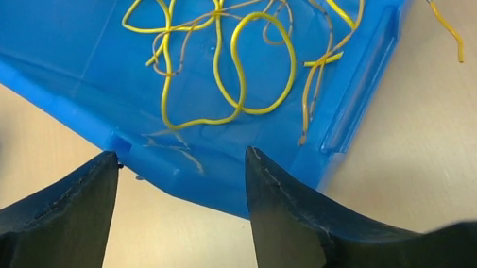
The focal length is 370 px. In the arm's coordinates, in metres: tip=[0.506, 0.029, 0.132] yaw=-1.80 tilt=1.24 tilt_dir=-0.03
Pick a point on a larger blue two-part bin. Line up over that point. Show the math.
Larger blue two-part bin: at (25, 26)
Going straight down, the gripper lands at: (186, 160)
Offset right in the image ≈ -0.130 m
Offset up in the image ≈ 0.103 m
Image right, in the arm's axes = (cos(yaw), sin(yaw)) = (cos(-1.80), sin(-1.80)) = (-0.227, -0.974)
Image up, in the arm's axes = (-sin(yaw), cos(yaw)) = (0.974, -0.227)
Move = offset right × image right + offset up × image up = -0.130 × (-0.227, -0.974) + 0.103 × (0.974, -0.227) = (0.130, 0.103) m
Goal = tip + move = (0.506, 0.029) + (0.130, 0.103) = (0.636, 0.132) m
Length of the move = √(0.130² + 0.103²) = 0.166 m
Lined up already (within 0.02 m)? 0.166 ≥ 0.02, so no
